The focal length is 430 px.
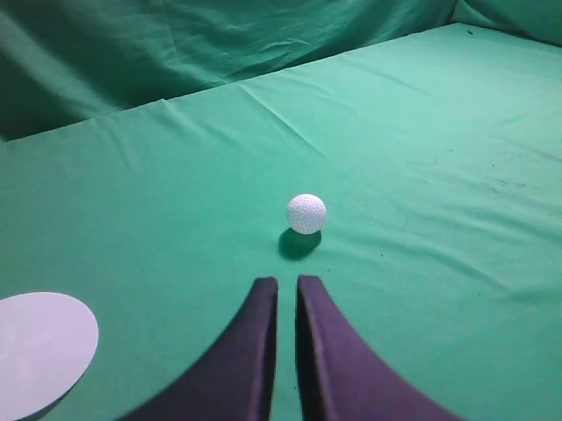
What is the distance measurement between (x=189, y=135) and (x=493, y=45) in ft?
1.976

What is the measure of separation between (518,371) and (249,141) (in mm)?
402

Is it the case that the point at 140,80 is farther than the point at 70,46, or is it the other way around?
the point at 140,80

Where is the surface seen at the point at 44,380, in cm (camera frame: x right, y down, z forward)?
(-17.2, 13.4, 31.7)

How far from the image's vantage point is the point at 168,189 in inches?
19.99

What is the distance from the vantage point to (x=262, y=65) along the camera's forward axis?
0.802 metres

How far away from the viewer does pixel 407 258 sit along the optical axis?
0.396 meters

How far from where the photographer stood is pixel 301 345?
0.335ft

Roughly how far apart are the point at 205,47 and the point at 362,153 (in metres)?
0.358

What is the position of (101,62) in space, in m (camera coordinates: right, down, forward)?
(-0.274, -0.204, 0.665)

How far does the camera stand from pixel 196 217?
463 mm

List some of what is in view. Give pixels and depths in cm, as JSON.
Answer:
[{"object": "ball", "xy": [307, 214], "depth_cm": 40.7}, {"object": "white plate", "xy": [39, 352], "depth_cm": 33.6}]

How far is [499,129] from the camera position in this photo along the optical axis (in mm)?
568

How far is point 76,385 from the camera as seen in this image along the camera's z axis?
0.317 metres

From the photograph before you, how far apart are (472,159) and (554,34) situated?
44.9 cm

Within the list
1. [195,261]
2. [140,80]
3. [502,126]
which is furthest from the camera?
[140,80]

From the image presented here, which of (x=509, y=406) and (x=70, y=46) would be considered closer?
(x=509, y=406)

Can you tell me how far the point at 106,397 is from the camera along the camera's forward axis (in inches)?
12.12
